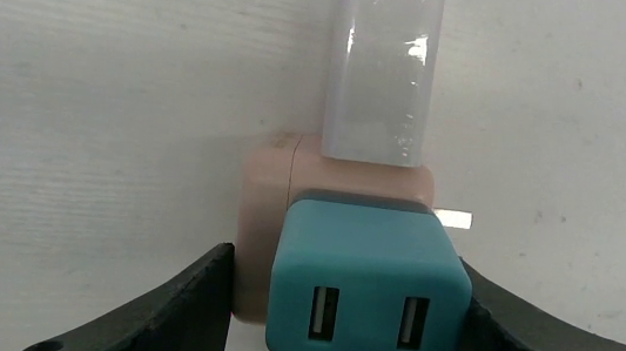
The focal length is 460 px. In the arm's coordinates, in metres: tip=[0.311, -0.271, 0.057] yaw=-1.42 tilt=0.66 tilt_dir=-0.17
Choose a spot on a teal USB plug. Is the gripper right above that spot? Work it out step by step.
Teal USB plug: at (371, 291)
Spot straight below the gripper: (332, 250)
Error right in the picture ≈ -0.001 m
Error up in the picture ≈ 0.010 m, after correcting for the viewing angle (in raw pixels, the point is below the landing spot)
Picture right, in the arm's axes = (cos(yaw), sin(yaw)) = (cos(-1.42), sin(-1.42)) = (0.150, -0.989)
Picture up, in the arm's axes = (-sin(yaw), cos(yaw)) = (0.989, 0.150)
Move = error right × picture right + error up × picture up = -0.001 × (0.150, -0.989) + 0.010 × (0.989, 0.150) = (0.010, 0.002) m
New position = tip + move = (0.311, -0.271) + (0.010, 0.002) = (0.321, -0.269) m
Distance to move = √(0.010² + 0.002²) = 0.010 m
Lined up (within 0.02 m)? 0.010 < 0.02, so yes
